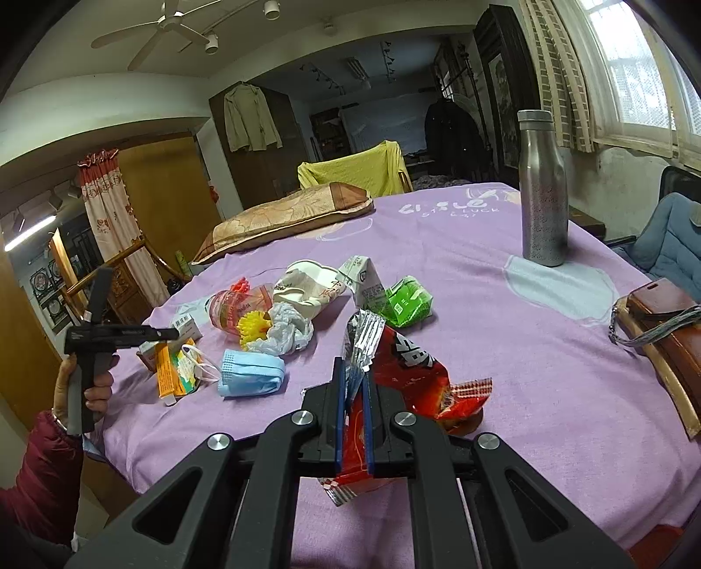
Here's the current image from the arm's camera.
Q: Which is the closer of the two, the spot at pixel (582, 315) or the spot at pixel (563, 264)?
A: the spot at pixel (582, 315)
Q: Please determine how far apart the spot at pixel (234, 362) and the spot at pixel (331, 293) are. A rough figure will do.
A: 148 millimeters
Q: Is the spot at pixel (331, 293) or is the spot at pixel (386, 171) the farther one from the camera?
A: the spot at pixel (386, 171)
